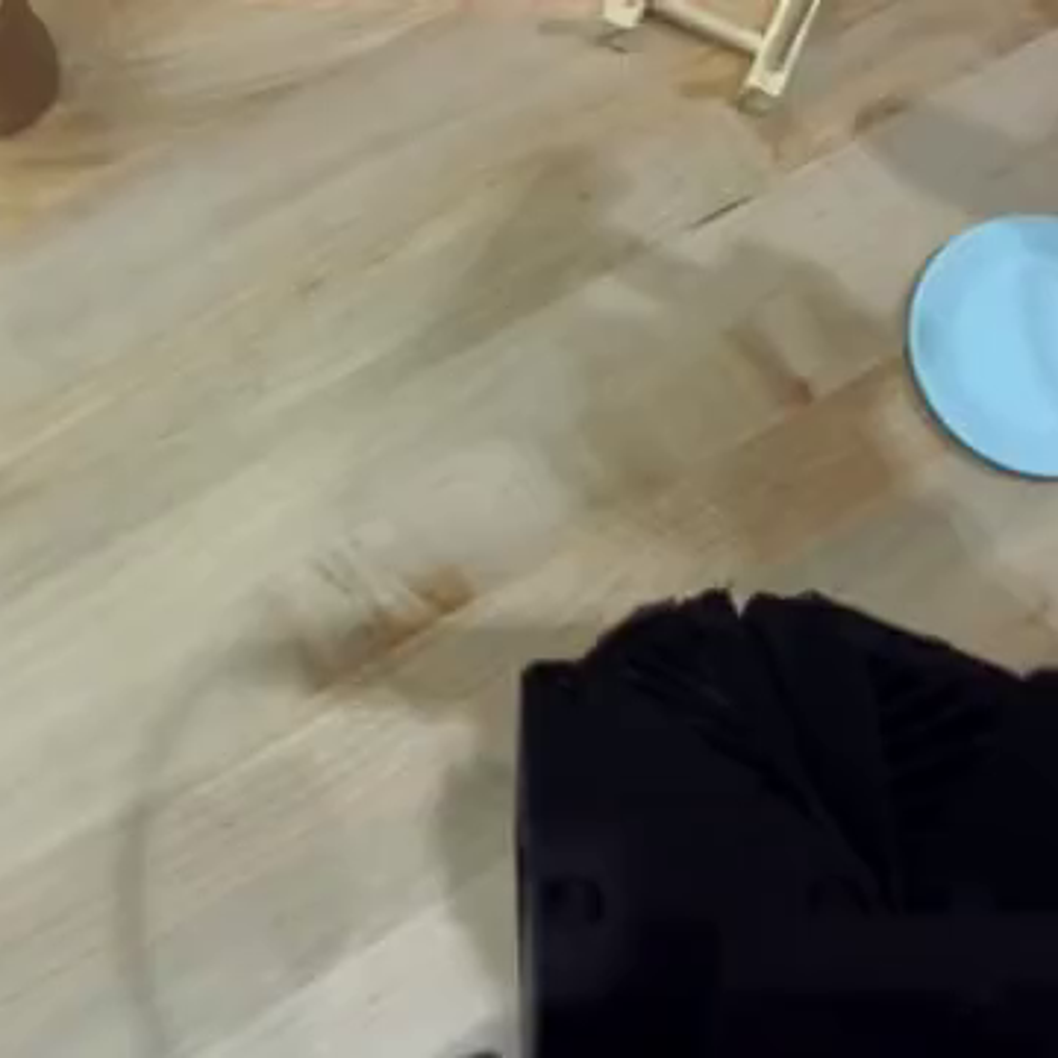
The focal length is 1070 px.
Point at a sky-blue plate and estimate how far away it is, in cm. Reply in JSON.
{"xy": [1047, 342], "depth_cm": 45.0}
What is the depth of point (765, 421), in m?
0.442
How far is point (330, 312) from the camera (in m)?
0.441
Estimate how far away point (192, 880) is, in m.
0.399
